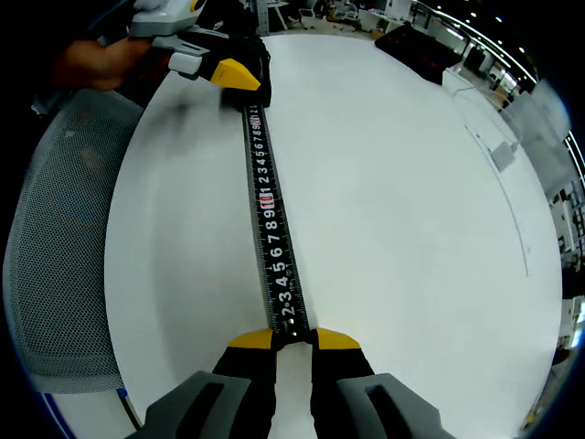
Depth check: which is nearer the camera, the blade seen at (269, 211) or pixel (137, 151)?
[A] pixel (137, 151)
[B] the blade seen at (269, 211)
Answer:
B
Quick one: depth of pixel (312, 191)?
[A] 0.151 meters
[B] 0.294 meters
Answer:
A
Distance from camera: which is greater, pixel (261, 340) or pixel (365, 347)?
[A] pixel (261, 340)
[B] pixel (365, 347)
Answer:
B
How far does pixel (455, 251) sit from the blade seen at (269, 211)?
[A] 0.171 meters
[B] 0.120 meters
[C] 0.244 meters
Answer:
A
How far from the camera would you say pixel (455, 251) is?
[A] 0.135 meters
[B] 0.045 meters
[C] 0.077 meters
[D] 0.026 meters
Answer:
A
